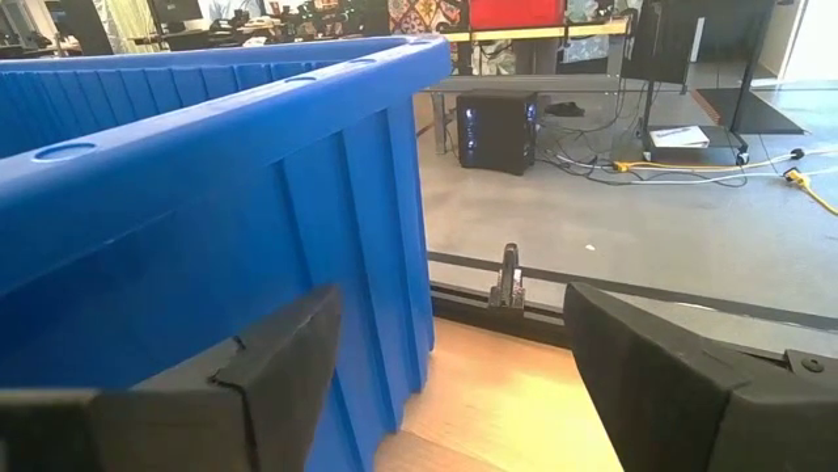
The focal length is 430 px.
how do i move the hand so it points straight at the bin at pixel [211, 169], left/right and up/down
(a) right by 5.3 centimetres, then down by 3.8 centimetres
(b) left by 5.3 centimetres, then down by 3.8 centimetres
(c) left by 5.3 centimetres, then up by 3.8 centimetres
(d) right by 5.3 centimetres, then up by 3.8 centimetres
(c)
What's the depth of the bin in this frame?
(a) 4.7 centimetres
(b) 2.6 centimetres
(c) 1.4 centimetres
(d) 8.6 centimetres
(d)
